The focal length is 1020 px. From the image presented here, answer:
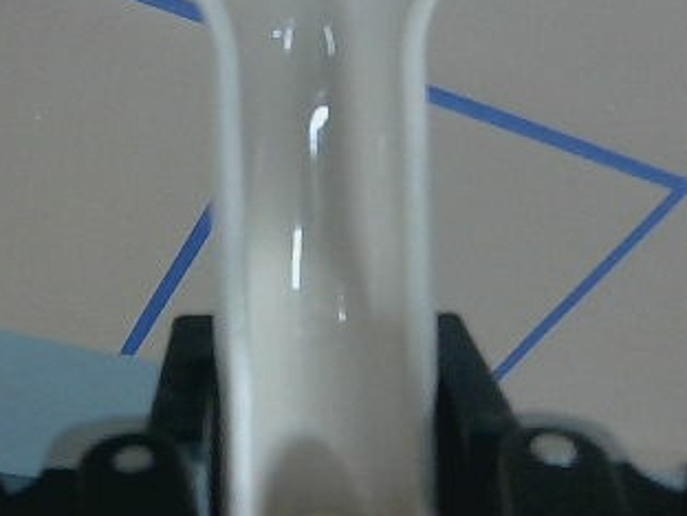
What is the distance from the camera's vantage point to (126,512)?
3.83 inches

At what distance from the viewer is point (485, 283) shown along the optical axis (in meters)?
0.554

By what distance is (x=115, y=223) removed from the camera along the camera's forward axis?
0.481m

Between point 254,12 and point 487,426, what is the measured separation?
0.064 m

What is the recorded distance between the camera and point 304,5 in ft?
0.467

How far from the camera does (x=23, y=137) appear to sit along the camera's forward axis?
0.439 m

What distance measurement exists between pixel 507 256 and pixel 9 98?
10.47 inches

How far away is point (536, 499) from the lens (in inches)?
4.01

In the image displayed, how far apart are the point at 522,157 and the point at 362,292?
1.236 ft

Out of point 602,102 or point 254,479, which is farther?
point 602,102

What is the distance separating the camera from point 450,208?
0.515 metres

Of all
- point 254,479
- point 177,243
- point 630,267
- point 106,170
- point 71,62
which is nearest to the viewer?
point 254,479

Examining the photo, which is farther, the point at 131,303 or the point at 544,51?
the point at 131,303

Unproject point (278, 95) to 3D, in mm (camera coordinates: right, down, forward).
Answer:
(-9, -22, 140)

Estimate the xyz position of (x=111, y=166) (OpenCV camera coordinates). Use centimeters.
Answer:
(-10.6, -4.1, 45.8)

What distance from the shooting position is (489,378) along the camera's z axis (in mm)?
135

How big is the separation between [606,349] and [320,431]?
1.619 ft

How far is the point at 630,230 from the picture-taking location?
547 mm

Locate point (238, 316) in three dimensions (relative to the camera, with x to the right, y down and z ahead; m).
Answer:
(-0.014, 0.008, 0.137)

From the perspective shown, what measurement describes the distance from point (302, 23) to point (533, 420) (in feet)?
0.204

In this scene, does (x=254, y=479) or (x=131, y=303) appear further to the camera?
(x=131, y=303)

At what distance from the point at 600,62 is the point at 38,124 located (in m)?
0.255

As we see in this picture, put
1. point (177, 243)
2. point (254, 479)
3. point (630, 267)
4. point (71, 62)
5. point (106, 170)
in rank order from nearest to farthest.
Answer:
point (254, 479)
point (71, 62)
point (106, 170)
point (177, 243)
point (630, 267)
